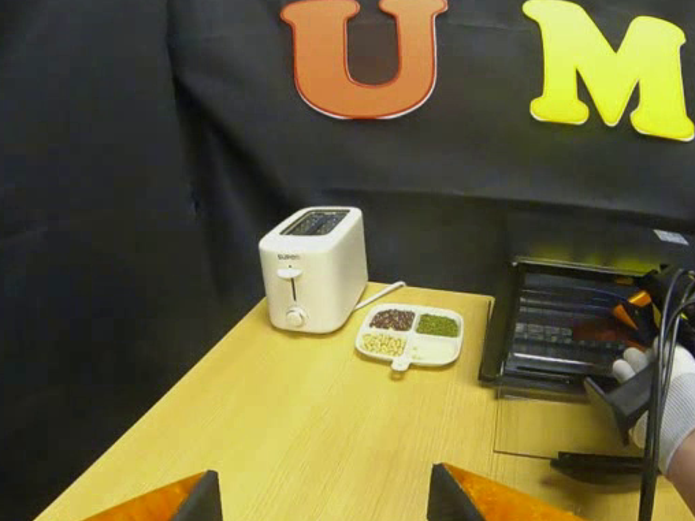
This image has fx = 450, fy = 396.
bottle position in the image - Bottle not found
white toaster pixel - x=315, y=268
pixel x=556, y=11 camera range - 57.7 centimeters
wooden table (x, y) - x=307, y=436
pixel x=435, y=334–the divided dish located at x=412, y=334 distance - 3.4 centimeters
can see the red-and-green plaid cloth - No
